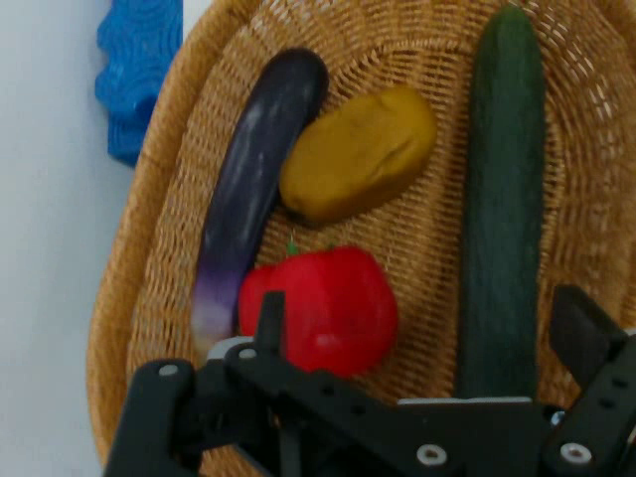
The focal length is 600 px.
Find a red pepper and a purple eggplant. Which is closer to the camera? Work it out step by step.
Red pepper: at (322, 307), depth: about 30.2 cm
Purple eggplant: at (254, 190), depth: about 35.5 cm
Depths: 30.2 < 35.5
Answer: red pepper
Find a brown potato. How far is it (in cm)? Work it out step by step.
Location: (358, 152)
Edge pixels: (281, 201), (433, 113)
Span in the image = sqrt((433 - 281)^2 + (201 - 113)^2) = 176 px
Actual span: about 9.5 cm
Distance = focal length * actual span / span in the image = 600 * 9.5 / 176 = 32.4 cm
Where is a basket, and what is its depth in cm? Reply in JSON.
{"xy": [150, 297], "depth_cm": 34.7}
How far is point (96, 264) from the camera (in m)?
0.584
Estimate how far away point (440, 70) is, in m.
0.360
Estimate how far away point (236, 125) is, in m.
0.383
